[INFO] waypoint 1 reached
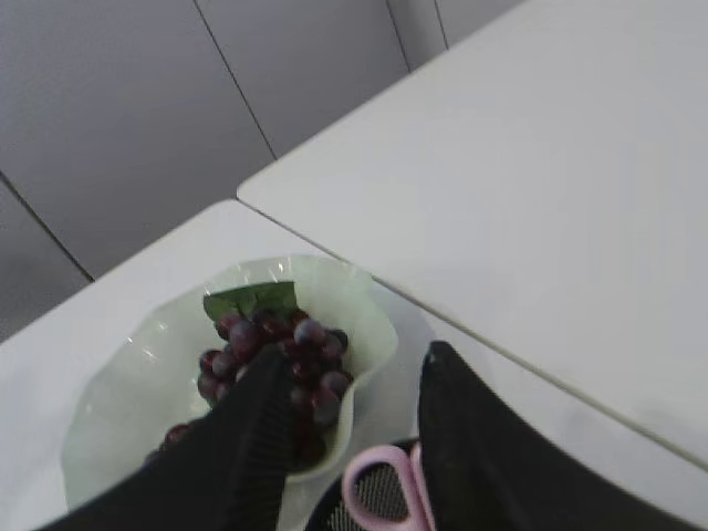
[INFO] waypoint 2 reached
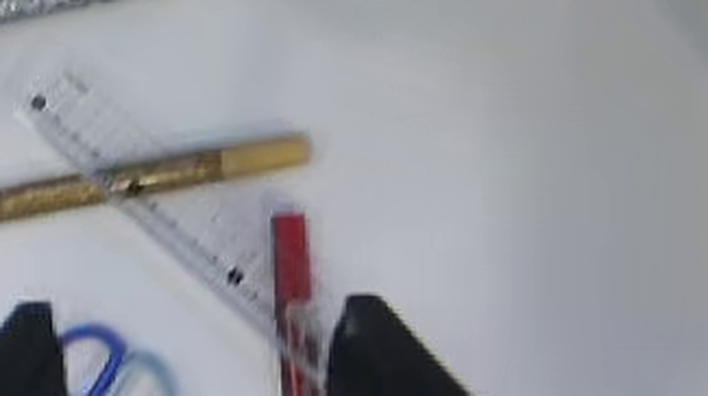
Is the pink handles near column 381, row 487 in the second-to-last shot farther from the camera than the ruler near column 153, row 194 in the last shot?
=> No
